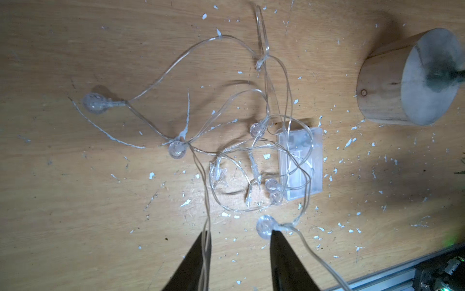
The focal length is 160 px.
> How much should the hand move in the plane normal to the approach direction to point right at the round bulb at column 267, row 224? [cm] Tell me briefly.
Move the gripper 3.9 cm right and 9.5 cm down.
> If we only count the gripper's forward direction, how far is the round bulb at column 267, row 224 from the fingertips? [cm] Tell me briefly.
Approximately 8.7 cm.
